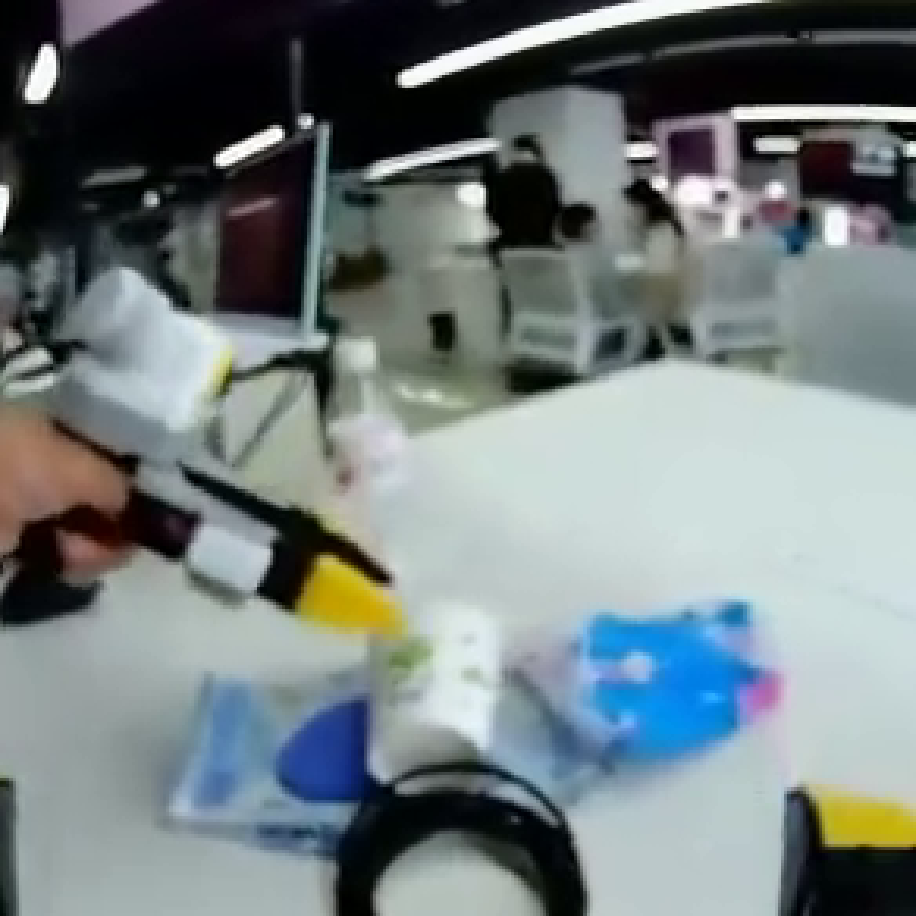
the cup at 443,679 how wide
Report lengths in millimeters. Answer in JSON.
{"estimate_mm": 60}
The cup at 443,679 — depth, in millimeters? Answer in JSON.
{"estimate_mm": 291}
